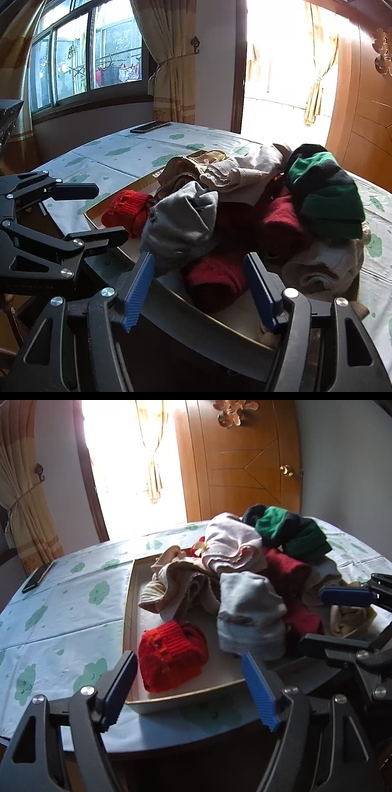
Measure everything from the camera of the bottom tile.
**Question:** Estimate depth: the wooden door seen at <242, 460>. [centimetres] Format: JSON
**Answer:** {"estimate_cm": 82.0}

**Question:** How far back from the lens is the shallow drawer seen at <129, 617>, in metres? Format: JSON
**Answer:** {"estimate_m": 0.206}

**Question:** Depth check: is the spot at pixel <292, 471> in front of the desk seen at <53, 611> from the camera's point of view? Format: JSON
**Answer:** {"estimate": false}

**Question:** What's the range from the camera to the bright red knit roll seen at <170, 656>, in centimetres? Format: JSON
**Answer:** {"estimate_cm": 14.0}

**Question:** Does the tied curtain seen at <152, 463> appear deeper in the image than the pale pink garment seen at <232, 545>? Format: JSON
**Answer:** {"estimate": true}

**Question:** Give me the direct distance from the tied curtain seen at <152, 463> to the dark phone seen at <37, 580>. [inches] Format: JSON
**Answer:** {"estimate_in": 77.3}

